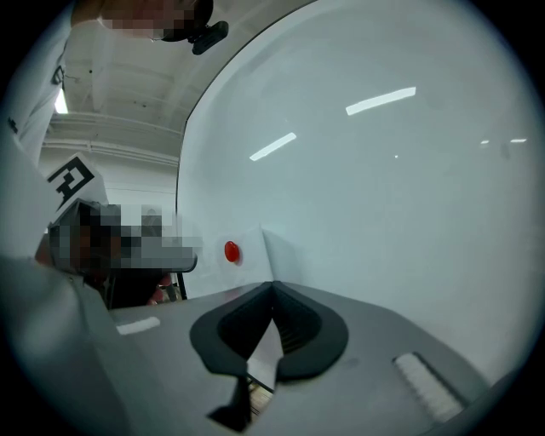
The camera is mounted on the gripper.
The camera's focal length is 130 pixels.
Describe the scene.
A wide fisheye view shows dark gripper jaws in front of a large, glossy white panel with ceiling lights reflected in it. A small round red item sits on the panel near a white sheet-like piece. On the left are a person, partly pixelated, and a black-and-white printed marker.
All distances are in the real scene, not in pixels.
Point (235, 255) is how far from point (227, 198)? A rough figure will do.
Roughly 8 centimeters.
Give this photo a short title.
Gripper facing a glossy white board
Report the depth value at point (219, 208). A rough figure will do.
That's 20 centimeters.
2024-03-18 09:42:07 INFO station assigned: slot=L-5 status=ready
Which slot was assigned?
L-5
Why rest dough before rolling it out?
Resting relaxes the gluten, so the dough rolls out more easily without springing back.
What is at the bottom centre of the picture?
Dark gripper jaws
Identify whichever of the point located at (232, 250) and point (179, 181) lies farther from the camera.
The farther one is point (179, 181).
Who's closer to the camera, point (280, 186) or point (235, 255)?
The closer one is point (280, 186).
